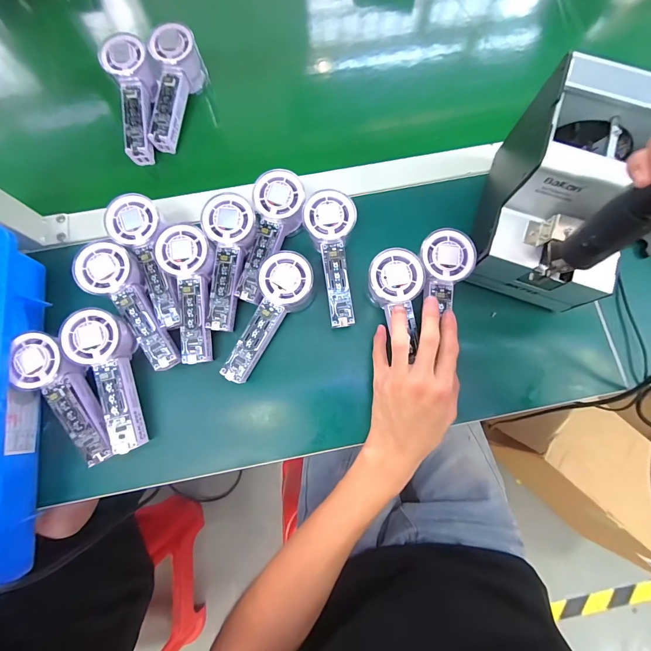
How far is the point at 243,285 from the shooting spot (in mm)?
373

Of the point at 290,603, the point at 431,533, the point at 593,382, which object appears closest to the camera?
the point at 290,603

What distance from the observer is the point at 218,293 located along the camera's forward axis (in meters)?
0.37

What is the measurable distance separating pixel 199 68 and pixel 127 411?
45.6 centimetres

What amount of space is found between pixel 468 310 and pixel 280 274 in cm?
22.4

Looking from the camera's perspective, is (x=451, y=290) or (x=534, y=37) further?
(x=534, y=37)

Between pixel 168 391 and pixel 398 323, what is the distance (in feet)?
0.89

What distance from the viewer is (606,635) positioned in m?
0.99

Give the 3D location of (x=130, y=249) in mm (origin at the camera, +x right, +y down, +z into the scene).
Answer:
(-213, -83, 364)

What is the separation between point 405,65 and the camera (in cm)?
49.0

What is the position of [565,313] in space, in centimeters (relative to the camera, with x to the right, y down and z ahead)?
(28.9, -1.4, 40.3)

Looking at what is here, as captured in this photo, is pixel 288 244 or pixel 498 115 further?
pixel 498 115

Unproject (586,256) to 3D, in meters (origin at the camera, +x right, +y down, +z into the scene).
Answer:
(0.213, -0.056, 0.273)

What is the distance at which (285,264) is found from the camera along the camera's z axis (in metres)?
0.35

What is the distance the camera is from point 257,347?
355 mm

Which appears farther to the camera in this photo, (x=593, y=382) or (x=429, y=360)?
(x=593, y=382)

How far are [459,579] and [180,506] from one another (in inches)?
36.95

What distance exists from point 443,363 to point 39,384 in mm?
404

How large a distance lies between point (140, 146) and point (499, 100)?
20.18 inches

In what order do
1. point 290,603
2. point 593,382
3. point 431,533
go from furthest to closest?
point 431,533 → point 593,382 → point 290,603

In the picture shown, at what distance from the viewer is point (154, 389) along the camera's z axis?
38.6 centimetres

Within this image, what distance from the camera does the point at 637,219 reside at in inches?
9.03

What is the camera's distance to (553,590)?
3.695ft
